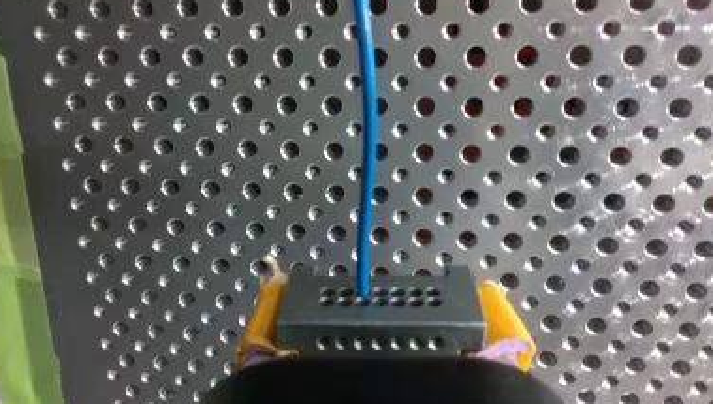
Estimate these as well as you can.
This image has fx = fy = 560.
In this image, the depth of the perforated table at (582, 164) is roughly 237 mm.
The distance separating the point at (565, 211) and the perforated table at (582, 164) is roughly 22 mm.
In this image, the point at (111, 233) is behind the point at (565, 211) by roughly 43 mm.
The depth of the point at (123, 111) is 265 mm.
From the viewpoint of this photo, the point at (384, 250) is 265 mm away.
In this image, the depth of the point at (623, 23) is roughly 217 mm.
The scene depth at the point at (456, 102) is 237 mm.
